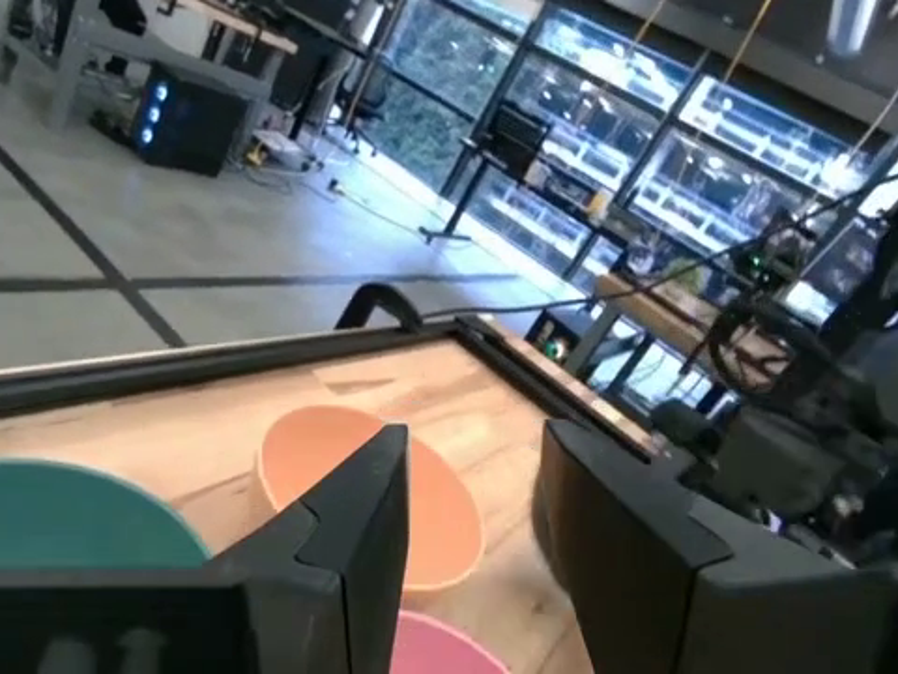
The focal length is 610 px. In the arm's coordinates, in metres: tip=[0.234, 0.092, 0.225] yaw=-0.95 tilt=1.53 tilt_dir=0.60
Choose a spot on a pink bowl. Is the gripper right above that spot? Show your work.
Pink bowl: pixel (425, 633)
Going straight down, the gripper lands: below the image
Error right in the image ≈ 0.085 m
Error up in the image ≈ 0.125 m
Image right, in the arm's axes = (cos(yaw), sin(yaw)) = (cos(-0.95), sin(-0.95)) = (0.582, -0.813)
Image up, in the arm's axes = (-sin(yaw), cos(yaw)) = (0.813, 0.582)
Move = error right × image right + error up × image up = 0.085 × (0.582, -0.813) + 0.125 × (0.813, 0.582) = (0.151, 0.004) m
Goal = tip + move = (0.234, 0.092) + (0.151, 0.004) = (0.385, 0.096) m
Distance to move = √(0.151² + 0.004²) = 0.151 m
Lined up (within 0.02 m)? 0.151 ≥ 0.02, so no
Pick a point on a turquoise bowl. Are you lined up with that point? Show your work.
Turquoise bowl: pixel (2, 513)
Going straight down, the gripper lands: below the image
Error right in the image ≈ -0.112 m
Error up in the image ≈ 0.118 m
Image right, in the arm's axes = (cos(yaw), sin(yaw)) = (cos(-0.95), sin(-0.95)) = (0.582, -0.813)
Image up, in the arm's axes = (-sin(yaw), cos(yaw)) = (0.813, 0.582)
Move = error right × image right + error up × image up = -0.112 × (0.582, -0.813) + 0.118 × (0.813, 0.582) = (0.031, 0.160) m
Goal = tip + move = (0.234, 0.092) + (0.031, 0.160) = (0.265, 0.252) m
Distance to move = √(0.031² + 0.160²) = 0.163 m
Lined up (within 0.02 m)? 0.163 ≥ 0.02, so no
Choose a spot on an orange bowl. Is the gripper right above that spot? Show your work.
Orange bowl: pixel (322, 431)
Going straight down, the gripper lands: below the image
Error right in the image ≈ 0.010 m
Error up in the image ≈ 0.262 m
Image right, in the arm's axes = (cos(yaw), sin(yaw)) = (cos(-0.95), sin(-0.95)) = (0.582, -0.813)
Image up, in the arm's axes = (-sin(yaw), cos(yaw)) = (0.813, 0.582)
Move = error right × image right + error up × image up = 0.010 × (0.582, -0.813) + 0.262 × (0.813, 0.582) = (0.219, 0.144) m
Goal = tip + move = (0.234, 0.092) + (0.219, 0.144) = (0.453, 0.236) m
Distance to move = √(0.219² + 0.144²) = 0.262 m
Lined up (within 0.02 m)? 0.262 ≥ 0.02, so no
